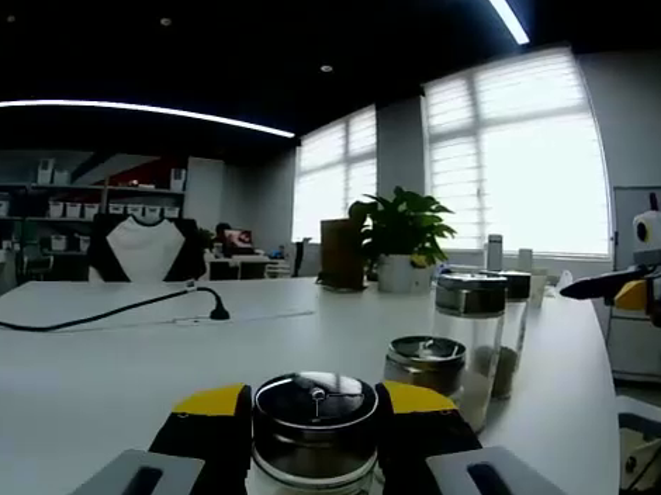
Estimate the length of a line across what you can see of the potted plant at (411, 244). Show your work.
Physical span ≈ 33.7 cm
Endpoints: (393, 196), (428, 287)
Span in the image = √((428 − 393)² + (287 − 196)²) = 97 px
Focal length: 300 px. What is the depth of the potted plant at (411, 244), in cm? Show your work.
Depth = focal length × physical span ÷ span in the image = 300 × 33.7 ÷ 97 = 104.2 cm
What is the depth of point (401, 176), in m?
2.985
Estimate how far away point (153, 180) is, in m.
4.524
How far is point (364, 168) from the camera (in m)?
3.501
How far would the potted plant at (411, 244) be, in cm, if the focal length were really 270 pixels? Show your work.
Depth = focal length × physical span ÷ span in the image = 270 × 33.7 ÷ 97 = 93.8 cm
